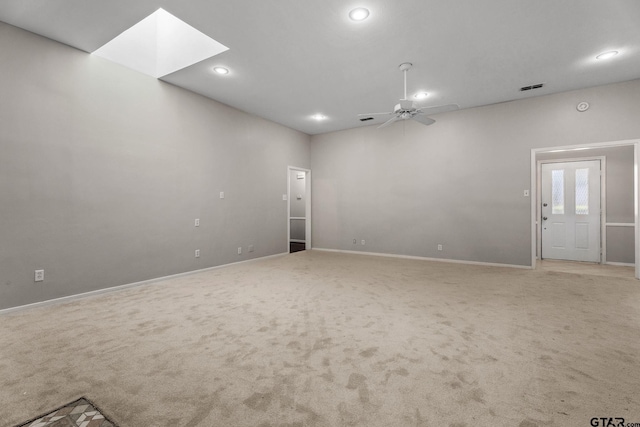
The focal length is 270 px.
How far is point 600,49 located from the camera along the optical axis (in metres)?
3.46

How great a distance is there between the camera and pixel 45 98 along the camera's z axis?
3188 mm

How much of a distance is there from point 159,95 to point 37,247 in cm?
259

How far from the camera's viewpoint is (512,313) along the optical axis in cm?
294

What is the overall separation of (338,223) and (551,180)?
4829mm

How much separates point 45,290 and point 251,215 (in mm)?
3284

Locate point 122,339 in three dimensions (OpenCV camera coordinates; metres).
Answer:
(-1.70, 1.08, 2.36)

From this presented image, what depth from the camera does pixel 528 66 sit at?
3887mm

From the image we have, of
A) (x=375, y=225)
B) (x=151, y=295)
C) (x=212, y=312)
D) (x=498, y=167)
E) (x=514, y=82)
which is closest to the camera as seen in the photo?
(x=212, y=312)

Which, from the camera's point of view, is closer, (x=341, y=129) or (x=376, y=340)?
(x=376, y=340)

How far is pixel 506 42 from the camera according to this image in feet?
10.9

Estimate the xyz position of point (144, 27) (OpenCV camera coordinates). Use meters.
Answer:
(-2.36, -2.50, 3.69)

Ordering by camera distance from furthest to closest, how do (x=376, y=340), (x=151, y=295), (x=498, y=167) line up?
(x=498, y=167)
(x=151, y=295)
(x=376, y=340)

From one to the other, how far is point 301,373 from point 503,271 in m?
4.53

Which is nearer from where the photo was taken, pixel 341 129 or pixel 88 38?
pixel 88 38

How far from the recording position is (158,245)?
13.9 feet

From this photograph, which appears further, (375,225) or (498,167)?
(375,225)

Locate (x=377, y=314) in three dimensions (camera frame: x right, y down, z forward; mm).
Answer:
(609, 1069, 2908)

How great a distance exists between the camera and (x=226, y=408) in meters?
1.52

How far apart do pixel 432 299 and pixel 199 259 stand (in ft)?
12.4

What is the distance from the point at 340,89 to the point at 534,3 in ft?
8.61

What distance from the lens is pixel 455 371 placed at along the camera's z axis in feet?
6.16

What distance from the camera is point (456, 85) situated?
4492mm
